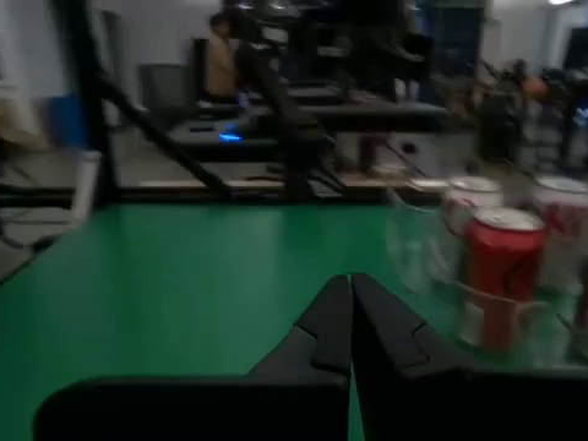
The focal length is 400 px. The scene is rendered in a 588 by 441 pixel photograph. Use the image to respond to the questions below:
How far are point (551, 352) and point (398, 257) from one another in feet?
0.726

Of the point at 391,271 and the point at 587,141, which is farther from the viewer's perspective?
the point at 587,141

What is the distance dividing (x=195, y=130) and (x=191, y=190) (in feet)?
1.657

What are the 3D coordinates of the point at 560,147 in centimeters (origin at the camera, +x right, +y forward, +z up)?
(264.9, 389.5, 72.5)

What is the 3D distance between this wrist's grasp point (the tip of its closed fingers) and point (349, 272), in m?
0.412

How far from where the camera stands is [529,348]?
36.8 centimetres

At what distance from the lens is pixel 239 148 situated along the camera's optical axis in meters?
1.057

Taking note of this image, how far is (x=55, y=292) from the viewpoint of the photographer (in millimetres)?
472

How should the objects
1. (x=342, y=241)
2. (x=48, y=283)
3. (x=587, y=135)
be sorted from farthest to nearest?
1. (x=587, y=135)
2. (x=342, y=241)
3. (x=48, y=283)

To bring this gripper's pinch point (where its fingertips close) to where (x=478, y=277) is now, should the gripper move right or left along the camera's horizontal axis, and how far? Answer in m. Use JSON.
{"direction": "right", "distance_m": 0.144}

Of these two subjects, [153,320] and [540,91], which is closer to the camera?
[153,320]

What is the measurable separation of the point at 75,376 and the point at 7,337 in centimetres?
10.6

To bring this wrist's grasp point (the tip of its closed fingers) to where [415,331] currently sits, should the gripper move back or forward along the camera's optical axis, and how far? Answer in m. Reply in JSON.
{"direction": "back", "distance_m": 0.038}

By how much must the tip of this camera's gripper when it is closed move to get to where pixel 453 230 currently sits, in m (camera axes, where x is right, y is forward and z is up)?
(0.159, 0.316, 0.008)

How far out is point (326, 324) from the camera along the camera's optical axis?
7.5cm

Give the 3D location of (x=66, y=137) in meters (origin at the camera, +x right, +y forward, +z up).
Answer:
(-2.344, 4.134, 0.852)

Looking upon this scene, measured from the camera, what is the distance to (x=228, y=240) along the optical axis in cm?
60.6

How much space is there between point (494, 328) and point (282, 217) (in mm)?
419

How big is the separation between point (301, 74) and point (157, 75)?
357.9 cm

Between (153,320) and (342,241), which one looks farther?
(342,241)

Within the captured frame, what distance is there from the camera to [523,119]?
13.048 ft

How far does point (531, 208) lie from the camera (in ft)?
1.447

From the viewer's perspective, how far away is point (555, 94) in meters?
3.797

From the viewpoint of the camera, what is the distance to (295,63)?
0.520m

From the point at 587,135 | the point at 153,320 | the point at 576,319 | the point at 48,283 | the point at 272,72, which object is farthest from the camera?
the point at 587,135

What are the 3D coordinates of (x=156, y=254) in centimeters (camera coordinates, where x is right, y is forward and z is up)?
(-19.4, 56.5, -4.8)

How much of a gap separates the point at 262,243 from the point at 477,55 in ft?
14.048
